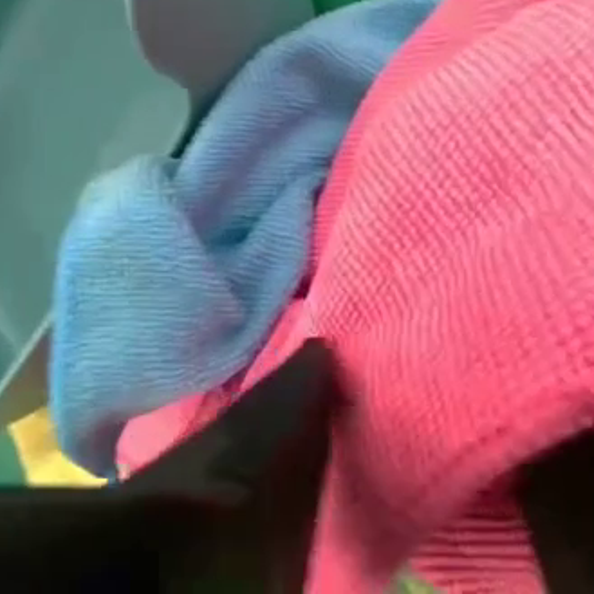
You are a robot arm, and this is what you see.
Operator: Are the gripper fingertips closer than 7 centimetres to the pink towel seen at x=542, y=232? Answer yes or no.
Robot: yes
